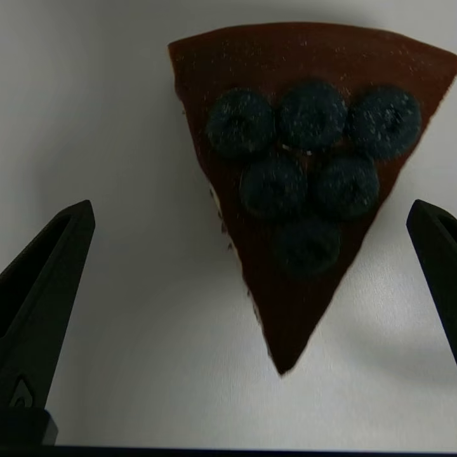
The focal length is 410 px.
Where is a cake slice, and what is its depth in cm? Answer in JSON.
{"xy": [310, 97], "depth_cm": 9.8}
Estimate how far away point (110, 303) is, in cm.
16.2
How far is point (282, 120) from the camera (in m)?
0.101
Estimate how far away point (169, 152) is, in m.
0.153
